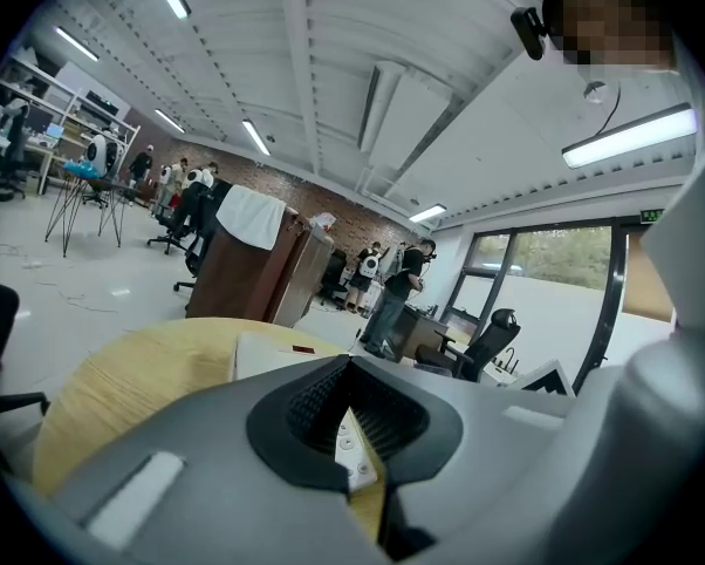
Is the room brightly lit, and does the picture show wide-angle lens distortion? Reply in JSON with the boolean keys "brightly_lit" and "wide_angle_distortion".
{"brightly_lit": true, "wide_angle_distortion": true}
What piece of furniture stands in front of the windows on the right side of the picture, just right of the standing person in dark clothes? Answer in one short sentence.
It is a black office chair.
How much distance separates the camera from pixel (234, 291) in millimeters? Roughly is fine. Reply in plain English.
Pixel (234, 291) lies at roughly 764 mm from the camera.
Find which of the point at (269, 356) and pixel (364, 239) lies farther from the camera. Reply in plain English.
From the camera's viewpoint, the farther of the point at (269, 356) and pixel (364, 239) is pixel (364, 239).
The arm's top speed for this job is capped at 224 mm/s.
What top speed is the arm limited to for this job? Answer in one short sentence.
The arm is limited to 224 mm/s.
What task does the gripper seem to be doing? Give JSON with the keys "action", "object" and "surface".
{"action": "reaching for or grasping", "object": "white item with round details on it", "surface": "light wooden table"}
